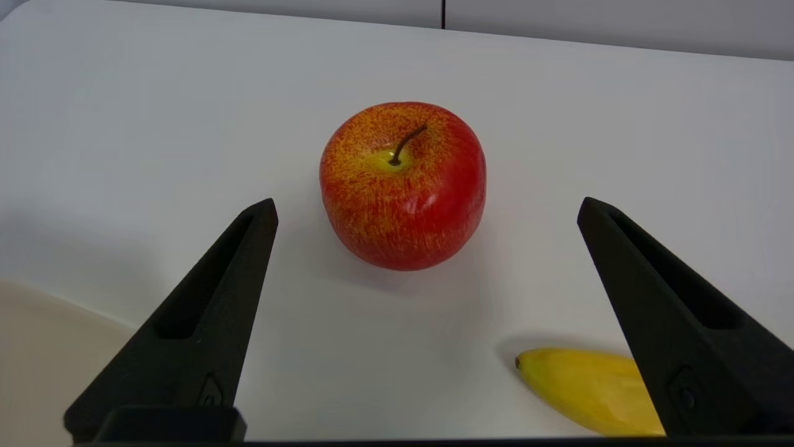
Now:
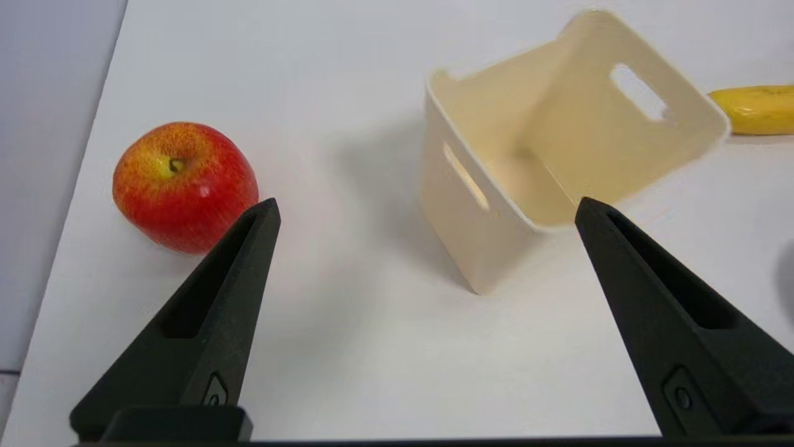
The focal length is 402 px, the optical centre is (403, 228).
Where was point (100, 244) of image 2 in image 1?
out of view
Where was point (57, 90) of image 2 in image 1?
out of view
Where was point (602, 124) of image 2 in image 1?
hidden
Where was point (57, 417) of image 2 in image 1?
out of view
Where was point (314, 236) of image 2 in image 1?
out of view
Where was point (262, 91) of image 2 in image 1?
[10, 169]
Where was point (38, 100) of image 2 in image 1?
out of view
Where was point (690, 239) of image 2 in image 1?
out of view
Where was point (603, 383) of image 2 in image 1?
out of view
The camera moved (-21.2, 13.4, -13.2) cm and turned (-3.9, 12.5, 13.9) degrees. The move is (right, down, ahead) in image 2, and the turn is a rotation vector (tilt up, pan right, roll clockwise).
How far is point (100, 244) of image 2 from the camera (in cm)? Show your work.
In image 1: out of view, so can't triangulate
Estimated depth ≈ 28.2 cm
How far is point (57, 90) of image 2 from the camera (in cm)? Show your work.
In image 1: out of view, so can't triangulate
Estimated depth ≈ 29.7 cm
